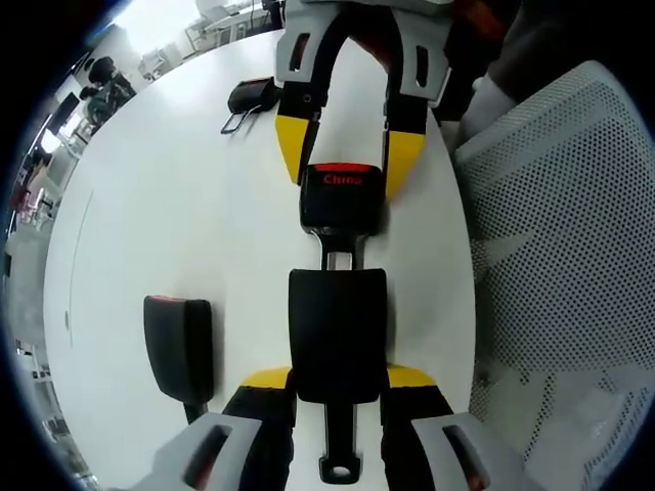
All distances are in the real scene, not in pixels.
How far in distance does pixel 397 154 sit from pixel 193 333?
16.3 centimetres

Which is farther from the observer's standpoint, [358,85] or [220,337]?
[358,85]

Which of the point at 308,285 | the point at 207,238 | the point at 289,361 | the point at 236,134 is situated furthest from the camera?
the point at 236,134

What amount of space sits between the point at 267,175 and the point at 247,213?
3.5 cm

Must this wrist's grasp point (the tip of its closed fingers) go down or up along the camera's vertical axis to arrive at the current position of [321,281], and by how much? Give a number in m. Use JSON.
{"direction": "up", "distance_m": 0.049}

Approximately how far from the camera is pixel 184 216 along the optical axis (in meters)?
0.15

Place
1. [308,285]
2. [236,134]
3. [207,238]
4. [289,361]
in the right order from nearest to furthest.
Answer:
[308,285] → [289,361] → [207,238] → [236,134]

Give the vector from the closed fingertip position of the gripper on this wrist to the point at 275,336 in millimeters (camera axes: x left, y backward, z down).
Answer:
(43, -12, -10)

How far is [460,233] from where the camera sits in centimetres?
14.0

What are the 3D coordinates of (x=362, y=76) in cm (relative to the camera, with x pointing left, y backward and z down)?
(-2.9, -18.5, -21.7)

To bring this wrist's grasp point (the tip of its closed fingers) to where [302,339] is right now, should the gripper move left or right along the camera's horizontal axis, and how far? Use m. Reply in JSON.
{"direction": "left", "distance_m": 0.020}

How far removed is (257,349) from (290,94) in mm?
159

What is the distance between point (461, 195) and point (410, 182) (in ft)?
0.18

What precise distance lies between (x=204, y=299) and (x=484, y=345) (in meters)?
0.22

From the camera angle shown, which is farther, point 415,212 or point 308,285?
point 415,212

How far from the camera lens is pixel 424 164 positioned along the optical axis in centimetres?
15.3

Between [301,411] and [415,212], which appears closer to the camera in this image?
[301,411]

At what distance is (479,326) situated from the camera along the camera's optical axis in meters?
0.15

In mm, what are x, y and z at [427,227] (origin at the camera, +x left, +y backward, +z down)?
(-62, -141, -23)

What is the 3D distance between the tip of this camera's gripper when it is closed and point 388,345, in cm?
3.0

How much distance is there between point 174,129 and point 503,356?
1.389ft

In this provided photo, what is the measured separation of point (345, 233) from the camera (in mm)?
127

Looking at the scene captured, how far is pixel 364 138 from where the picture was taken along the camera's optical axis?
160mm

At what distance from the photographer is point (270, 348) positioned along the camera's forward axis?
0.13m

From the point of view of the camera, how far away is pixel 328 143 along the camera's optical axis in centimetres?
15.9

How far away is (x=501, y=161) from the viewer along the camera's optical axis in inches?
4.84

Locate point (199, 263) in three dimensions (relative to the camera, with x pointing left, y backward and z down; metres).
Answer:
(0.105, -0.140, 0.002)
